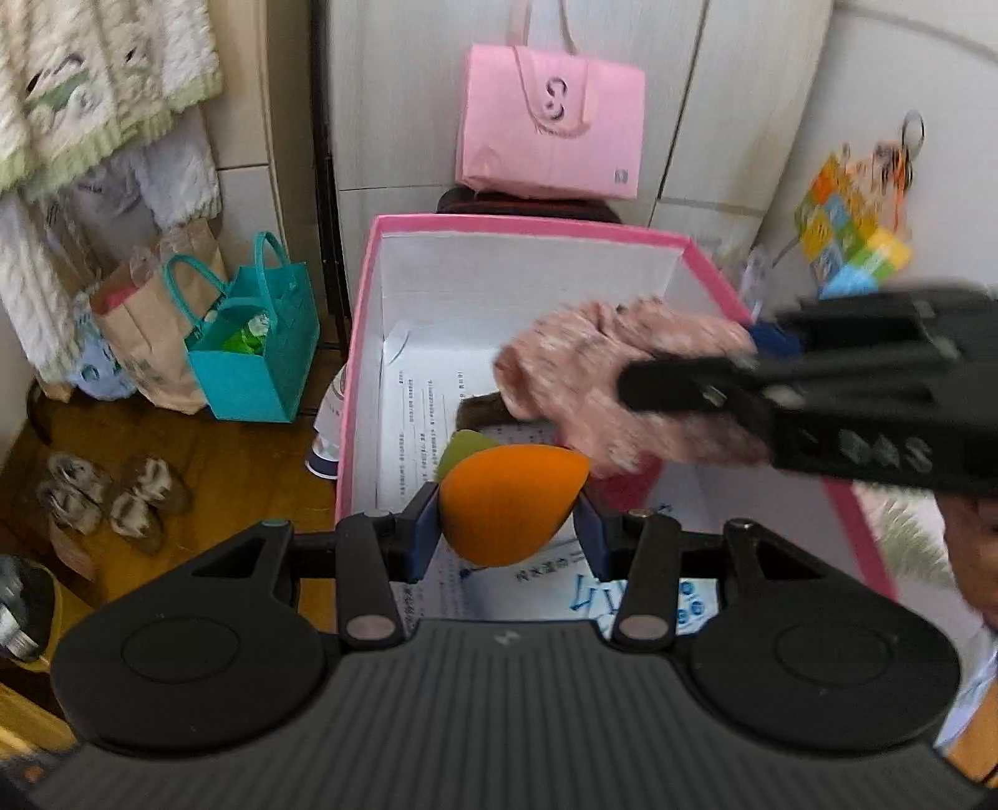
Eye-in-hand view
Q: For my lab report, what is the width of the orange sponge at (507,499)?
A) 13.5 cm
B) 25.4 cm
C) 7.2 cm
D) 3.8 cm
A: D
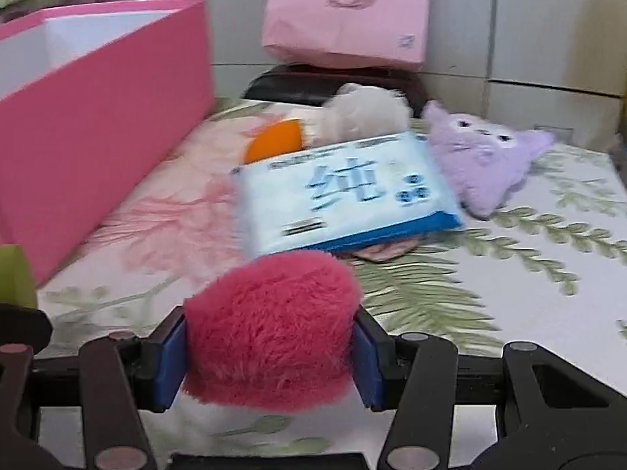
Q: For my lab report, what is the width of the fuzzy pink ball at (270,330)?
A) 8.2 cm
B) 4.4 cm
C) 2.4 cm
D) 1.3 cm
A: B
